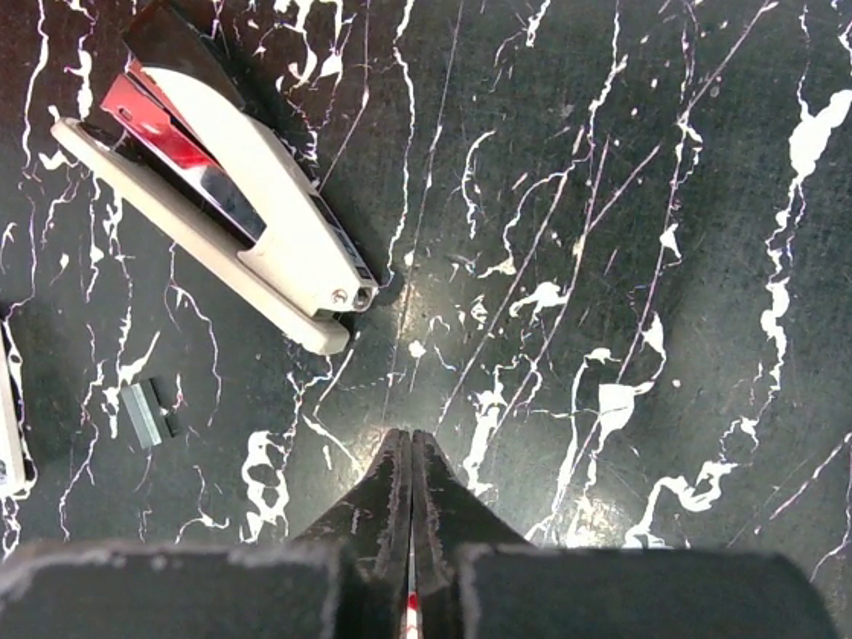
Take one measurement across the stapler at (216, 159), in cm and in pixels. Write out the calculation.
True size ≈ 13.9 cm
Endpoints: (119, 75), (374, 295)
Size in pixels = √((374 - 119)² + (295 - 75)²) = 337 px
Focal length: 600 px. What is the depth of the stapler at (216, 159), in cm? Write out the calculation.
Depth = focal length × true size / size in pixels = 600 × 13.9 / 337 = 24.7 cm
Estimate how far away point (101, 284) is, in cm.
29.1
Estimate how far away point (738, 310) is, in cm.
20.5
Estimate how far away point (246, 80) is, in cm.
24.9
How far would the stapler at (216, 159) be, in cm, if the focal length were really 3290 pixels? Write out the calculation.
Depth = focal length × true size / size in pixels = 3290 × 13.9 / 337 = 135.7 cm
